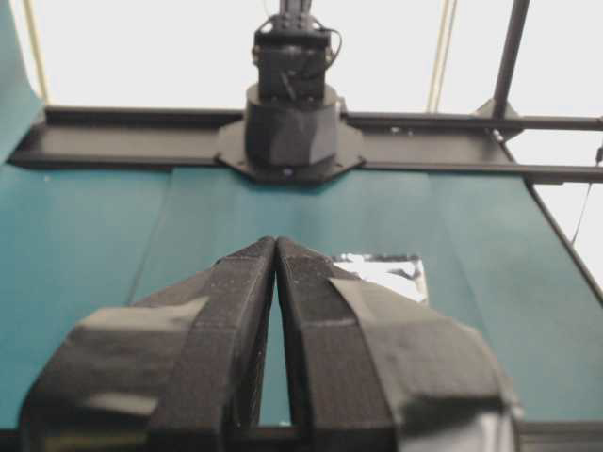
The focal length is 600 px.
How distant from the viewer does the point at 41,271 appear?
61.6cm

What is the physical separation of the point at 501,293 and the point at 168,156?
46.6cm

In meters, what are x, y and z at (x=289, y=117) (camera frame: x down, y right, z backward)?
(-0.131, -0.002, -0.748)

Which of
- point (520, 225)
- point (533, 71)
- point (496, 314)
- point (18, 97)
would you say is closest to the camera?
point (496, 314)

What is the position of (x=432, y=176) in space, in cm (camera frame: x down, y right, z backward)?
(-6.1, 18.7, -79.3)

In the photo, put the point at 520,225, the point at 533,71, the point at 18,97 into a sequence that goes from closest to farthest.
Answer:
the point at 520,225 < the point at 18,97 < the point at 533,71

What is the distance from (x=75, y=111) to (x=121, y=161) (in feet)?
0.62

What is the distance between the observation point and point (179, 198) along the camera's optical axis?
2.402 feet

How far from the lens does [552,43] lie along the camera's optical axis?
1073 mm

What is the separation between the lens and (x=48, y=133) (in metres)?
0.89

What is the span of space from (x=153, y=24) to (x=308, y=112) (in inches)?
19.29

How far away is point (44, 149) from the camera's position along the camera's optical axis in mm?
848

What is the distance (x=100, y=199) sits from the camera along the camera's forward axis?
0.74 meters

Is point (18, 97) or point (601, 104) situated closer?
point (18, 97)

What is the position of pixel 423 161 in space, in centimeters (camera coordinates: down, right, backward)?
(-8.3, 18.1, -82.0)

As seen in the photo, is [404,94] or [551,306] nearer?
[551,306]

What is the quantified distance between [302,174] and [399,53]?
18.34 inches

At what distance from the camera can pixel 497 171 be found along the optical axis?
31.25 inches

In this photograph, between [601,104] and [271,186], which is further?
[601,104]

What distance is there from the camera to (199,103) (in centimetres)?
105.2

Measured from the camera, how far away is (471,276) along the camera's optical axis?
610 mm

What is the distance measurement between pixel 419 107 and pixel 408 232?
52.8cm

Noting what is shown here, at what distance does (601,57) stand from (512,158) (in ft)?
1.30
